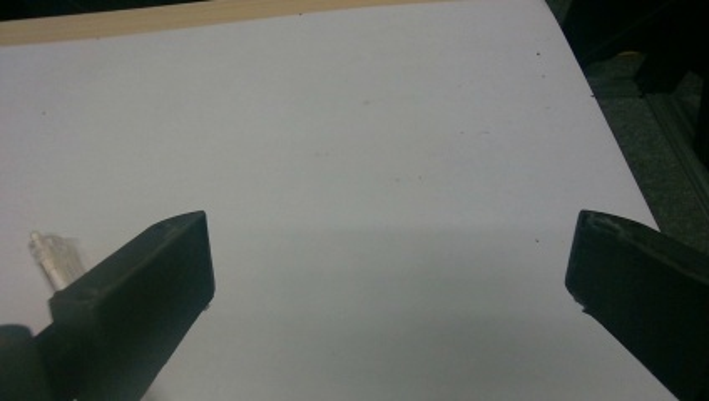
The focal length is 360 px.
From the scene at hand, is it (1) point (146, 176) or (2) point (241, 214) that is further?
(1) point (146, 176)

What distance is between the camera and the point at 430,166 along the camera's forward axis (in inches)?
8.25

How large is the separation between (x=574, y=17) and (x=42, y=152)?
1188 mm

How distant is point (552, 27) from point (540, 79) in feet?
0.198

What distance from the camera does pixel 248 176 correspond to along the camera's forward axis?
0.222 m

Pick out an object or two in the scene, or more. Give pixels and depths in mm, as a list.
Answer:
- pen (52, 258): 203 mm

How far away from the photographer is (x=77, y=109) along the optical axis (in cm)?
28.5

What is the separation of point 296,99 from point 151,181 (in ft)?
0.362

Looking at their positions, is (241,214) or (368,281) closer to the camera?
(368,281)

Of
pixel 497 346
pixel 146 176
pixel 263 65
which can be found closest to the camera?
pixel 497 346

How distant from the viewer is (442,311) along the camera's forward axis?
0.161m

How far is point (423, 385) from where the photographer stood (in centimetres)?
14.5

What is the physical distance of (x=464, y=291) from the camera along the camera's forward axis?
0.165 metres

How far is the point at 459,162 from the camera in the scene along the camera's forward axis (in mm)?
209

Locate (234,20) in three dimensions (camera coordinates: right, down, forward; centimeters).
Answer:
(-11.8, -17.8, 35.9)

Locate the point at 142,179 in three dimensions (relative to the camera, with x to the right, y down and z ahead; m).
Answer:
(-0.135, -0.013, 0.232)

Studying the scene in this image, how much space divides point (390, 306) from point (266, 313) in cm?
5.8

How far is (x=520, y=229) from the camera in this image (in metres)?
0.180
